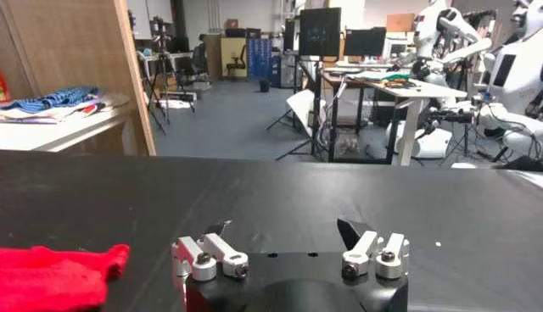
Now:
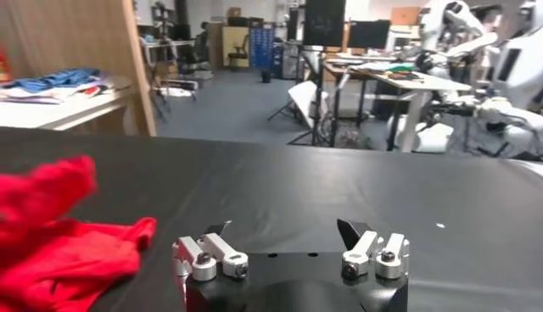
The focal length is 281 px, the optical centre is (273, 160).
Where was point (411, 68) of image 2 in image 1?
[408, 75]
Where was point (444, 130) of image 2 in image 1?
[443, 136]
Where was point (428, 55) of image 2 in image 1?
[424, 62]
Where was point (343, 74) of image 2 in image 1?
[340, 83]
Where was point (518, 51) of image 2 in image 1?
[513, 57]
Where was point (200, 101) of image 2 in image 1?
[199, 112]
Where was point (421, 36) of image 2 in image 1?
[416, 43]
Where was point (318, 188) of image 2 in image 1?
[315, 206]
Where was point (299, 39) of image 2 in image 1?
[295, 49]
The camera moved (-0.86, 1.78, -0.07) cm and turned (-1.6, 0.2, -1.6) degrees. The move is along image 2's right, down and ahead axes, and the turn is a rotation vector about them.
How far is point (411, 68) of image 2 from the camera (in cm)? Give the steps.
Same point in image 1: (408, 75)
Lens distortion: small
Corrected for the turn = (408, 75) rotated by (1.6, -0.2, 1.6) degrees = (410, 70)
Disparity in y = 70 - 68 = 2 px, too small to triangulate
Depth ≈ 164.3 cm
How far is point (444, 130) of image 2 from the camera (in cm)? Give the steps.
Same point in image 1: (443, 136)
Lens distortion: small
Corrected for the turn = (443, 136) rotated by (1.6, -0.2, 1.6) degrees = (443, 133)
Disparity in y = 133 - 130 = 3 px, too small to triangulate
Depth ≈ 254.0 cm
